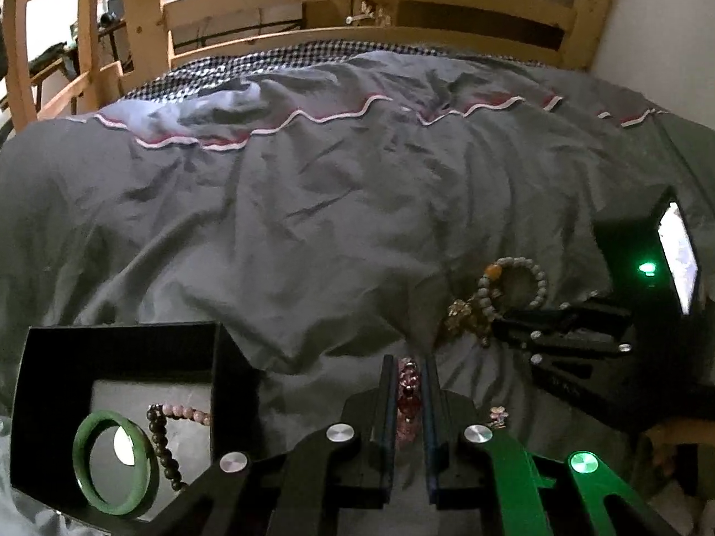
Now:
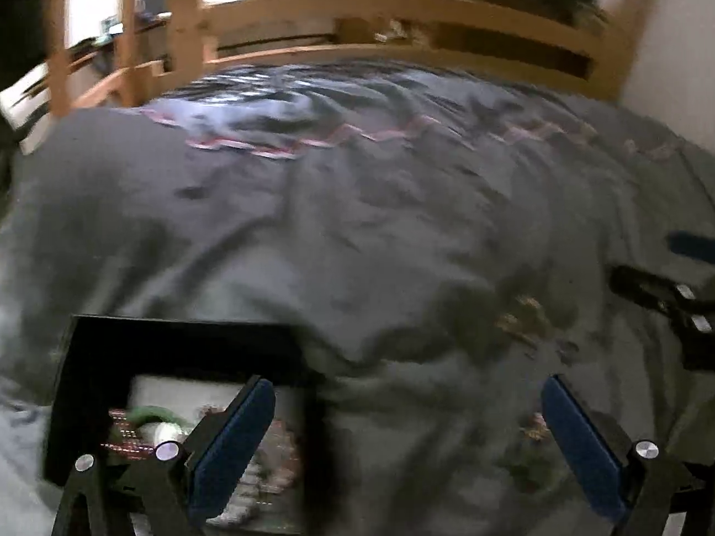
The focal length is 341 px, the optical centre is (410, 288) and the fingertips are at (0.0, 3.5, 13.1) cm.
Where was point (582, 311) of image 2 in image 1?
[540, 291]
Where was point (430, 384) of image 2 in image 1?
[363, 380]
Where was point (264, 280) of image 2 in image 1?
[205, 278]
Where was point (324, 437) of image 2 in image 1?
[261, 437]
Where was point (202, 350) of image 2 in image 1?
[142, 353]
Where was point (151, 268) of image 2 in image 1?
[103, 274]
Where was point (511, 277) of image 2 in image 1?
[459, 258]
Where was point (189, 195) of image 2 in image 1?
[136, 196]
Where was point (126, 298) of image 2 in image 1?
[82, 306]
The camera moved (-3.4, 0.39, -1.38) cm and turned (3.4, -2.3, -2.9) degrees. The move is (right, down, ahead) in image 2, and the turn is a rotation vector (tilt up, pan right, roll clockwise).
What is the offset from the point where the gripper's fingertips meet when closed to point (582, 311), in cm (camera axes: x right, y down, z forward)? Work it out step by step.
Same point in image 1: (540, 291)
Lens distortion: too large to triangulate
Depth by eye ≈ 28.5 cm
Right of the camera ≈ 15.9 cm
Down from the camera ≈ 2.1 cm
Offset = (right, down, depth) - fingertips = (15.9, 2.1, 28.5) - (0.0, 3.5, 13.1) = (15.9, -1.4, 15.4) cm
Between the fingers? no
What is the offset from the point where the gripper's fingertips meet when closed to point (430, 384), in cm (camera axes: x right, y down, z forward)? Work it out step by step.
Same point in image 1: (363, 380)
Lens distortion: small
Corrected for the turn = (363, 380) rotated by (-3.4, 2.3, 2.9) degrees = (371, 399)
Shift in x = 371 - 430 = -59 px
Pixels from centre = 371 - 410 = -39 px
Depth = (focal length × move right - pixels from centre × move ahead) / shift = (341 × (-3.4) - (-39) × (-1.38)) / (-59) = (-1159.4 - 53.82) / (-59) = -1213.22 / (-59) = 20.6 cm
Right of the camera ≈ 1.2 cm
Down from the camera ≈ 6.0 cm
Offset = (right, down, depth) - fingertips = (1.2, 6.0, 20.6) - (0.0, 3.5, 13.1) = (1.2, 2.5, 7.5) cm
Between the fingers? no
